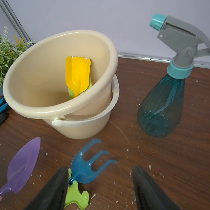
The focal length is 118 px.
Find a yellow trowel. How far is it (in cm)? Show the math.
Pixel: (77, 76)
Endpoints: (65, 78), (90, 77)
Size in the image = √((90 - 65)² + (78 - 77)²) = 25 px
Actual size ≈ 7.2 cm
Depth = focal length · actual size / size in the image = 118 · 7.2 / 25 = 34.0 cm
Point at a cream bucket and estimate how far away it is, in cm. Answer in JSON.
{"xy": [34, 109], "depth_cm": 17.8}
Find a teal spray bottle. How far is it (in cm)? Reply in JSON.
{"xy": [161, 109], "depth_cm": 22.5}
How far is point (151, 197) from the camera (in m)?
0.064
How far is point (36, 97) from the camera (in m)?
0.292
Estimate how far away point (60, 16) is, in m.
0.499
